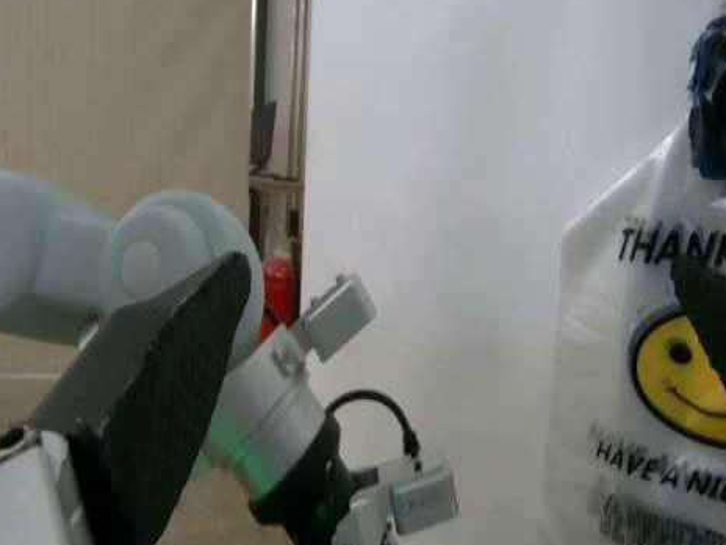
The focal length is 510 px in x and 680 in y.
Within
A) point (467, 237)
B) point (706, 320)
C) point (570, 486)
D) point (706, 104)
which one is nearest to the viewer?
point (706, 320)

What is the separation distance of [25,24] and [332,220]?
5.061 ft

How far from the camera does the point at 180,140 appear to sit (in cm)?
208.3

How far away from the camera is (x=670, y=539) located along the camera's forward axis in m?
0.419

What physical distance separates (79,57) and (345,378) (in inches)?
63.13

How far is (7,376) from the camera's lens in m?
2.004

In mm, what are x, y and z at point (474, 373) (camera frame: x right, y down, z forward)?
(143, 96, 638)

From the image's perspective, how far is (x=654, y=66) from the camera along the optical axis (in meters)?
0.448

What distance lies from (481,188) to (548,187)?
0.103m

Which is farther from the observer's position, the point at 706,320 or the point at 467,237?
the point at 467,237

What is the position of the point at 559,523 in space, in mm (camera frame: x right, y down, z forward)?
(208, 199, 524)

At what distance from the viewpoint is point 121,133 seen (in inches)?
78.69

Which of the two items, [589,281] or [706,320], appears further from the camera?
[589,281]

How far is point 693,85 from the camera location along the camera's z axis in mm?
401

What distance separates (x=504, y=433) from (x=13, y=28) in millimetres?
2003

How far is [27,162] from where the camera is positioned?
1.918m

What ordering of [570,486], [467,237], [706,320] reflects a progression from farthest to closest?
1. [467,237]
2. [570,486]
3. [706,320]

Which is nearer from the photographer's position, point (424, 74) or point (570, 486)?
point (570, 486)

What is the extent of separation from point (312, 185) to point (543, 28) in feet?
1.802

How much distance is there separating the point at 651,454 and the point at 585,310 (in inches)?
4.58

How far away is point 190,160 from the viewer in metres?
2.104

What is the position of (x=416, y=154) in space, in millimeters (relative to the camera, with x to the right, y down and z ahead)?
(81, -131, 744)

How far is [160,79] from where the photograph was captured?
2.029 m
